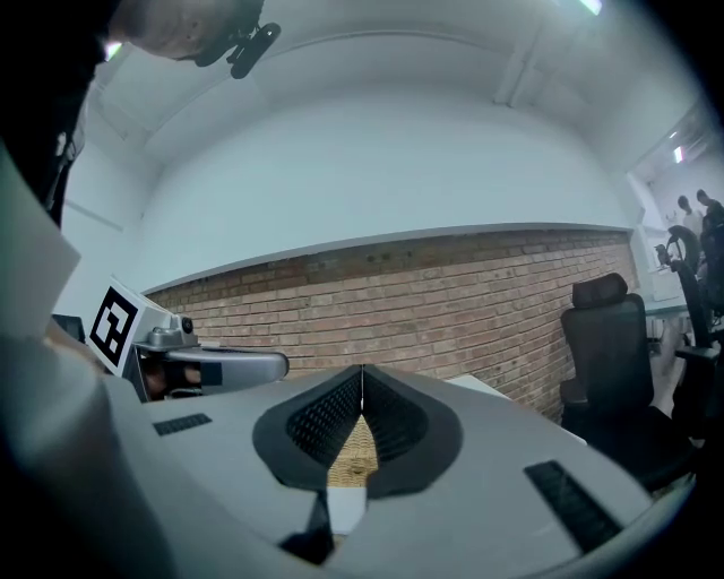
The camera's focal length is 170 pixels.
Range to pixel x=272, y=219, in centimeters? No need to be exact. 76 centimeters
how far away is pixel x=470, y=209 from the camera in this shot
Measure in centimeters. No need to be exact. 68 centimeters
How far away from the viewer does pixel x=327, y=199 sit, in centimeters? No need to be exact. 75 centimeters
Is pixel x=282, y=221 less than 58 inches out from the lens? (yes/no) Yes
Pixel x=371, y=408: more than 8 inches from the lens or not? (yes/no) No
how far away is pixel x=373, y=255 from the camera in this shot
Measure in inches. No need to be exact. 32 inches
